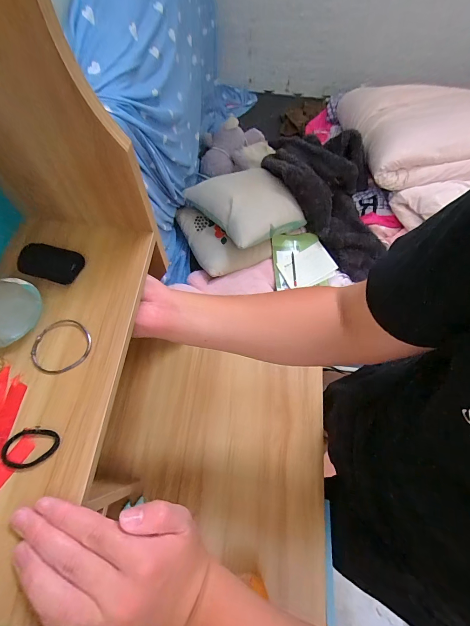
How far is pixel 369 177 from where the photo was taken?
114.4 cm

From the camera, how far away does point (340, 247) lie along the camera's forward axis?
109.6 centimetres

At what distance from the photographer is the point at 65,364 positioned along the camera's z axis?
0.997 feet

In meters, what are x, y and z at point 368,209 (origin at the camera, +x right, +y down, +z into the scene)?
(0.530, -0.410, 1.185)

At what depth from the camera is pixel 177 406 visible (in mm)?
675

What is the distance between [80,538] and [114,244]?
288mm

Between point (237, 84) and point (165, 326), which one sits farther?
point (237, 84)

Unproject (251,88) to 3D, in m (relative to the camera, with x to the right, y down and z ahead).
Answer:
(0.090, -1.229, 1.635)

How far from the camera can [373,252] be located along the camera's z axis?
1093mm

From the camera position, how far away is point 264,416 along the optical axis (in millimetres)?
666

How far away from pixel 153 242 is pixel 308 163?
36.14 inches

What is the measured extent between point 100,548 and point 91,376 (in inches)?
5.71

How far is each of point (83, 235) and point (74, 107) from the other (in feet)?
0.460

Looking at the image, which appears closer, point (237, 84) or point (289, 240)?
point (289, 240)

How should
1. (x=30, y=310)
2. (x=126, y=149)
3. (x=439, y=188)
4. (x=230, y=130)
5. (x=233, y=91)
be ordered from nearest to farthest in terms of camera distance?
(x=126, y=149) < (x=30, y=310) < (x=439, y=188) < (x=230, y=130) < (x=233, y=91)

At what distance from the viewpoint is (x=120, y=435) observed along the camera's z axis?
617 millimetres

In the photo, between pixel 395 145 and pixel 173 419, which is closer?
pixel 173 419

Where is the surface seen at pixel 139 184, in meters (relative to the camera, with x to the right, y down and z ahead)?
(-0.100, -0.134, 0.313)

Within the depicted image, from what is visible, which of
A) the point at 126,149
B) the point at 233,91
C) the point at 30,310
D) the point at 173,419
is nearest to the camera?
the point at 126,149

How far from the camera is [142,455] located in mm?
613

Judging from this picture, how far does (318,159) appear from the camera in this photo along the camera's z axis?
3.601ft

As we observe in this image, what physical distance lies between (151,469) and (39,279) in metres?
0.449

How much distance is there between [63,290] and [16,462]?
0.170 meters
